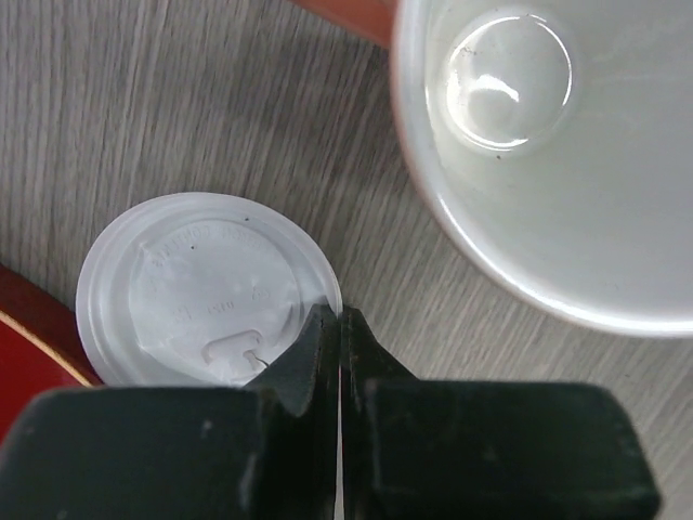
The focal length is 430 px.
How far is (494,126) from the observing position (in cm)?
12.4

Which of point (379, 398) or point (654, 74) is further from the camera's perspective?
point (654, 74)

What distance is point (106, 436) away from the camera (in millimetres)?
32

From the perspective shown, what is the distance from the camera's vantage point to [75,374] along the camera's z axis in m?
0.138

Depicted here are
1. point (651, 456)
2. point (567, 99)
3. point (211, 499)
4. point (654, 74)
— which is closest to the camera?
point (211, 499)

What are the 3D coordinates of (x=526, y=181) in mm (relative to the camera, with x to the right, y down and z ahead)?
(49, -22, 115)

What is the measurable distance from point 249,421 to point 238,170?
0.118 metres

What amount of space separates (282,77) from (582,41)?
0.084 metres

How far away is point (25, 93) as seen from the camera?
0.442ft

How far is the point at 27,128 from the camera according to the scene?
13.8 centimetres

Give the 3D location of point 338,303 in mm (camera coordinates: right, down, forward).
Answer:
(-3, 14, 147)

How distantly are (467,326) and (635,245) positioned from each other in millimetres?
89

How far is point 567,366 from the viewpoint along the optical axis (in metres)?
0.157

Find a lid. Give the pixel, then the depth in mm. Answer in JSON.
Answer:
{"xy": [184, 286], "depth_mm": 159}

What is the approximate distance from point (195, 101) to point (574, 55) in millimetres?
111

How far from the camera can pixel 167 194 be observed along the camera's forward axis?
0.470 feet

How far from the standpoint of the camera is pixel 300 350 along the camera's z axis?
0.100 m

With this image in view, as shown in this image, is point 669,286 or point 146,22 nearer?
point 669,286
